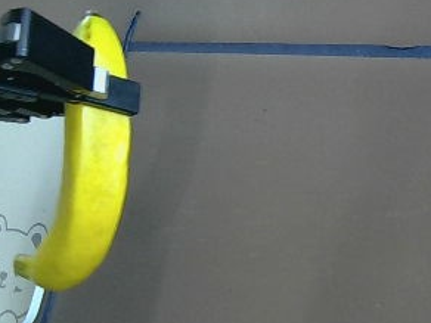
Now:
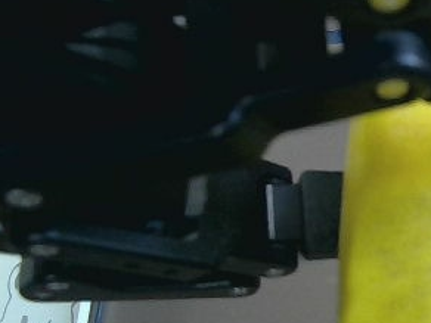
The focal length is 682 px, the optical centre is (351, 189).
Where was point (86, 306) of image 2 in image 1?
hidden
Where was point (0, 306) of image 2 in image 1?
out of view
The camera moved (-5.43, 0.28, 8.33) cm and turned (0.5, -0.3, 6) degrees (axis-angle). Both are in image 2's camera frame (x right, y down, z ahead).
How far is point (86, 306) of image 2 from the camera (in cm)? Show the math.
Match in image 1: hidden, so can't triangulate
Depth: about 54.9 cm
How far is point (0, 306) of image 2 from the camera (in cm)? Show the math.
Match in image 1: out of view, so can't triangulate
Depth: about 61.2 cm
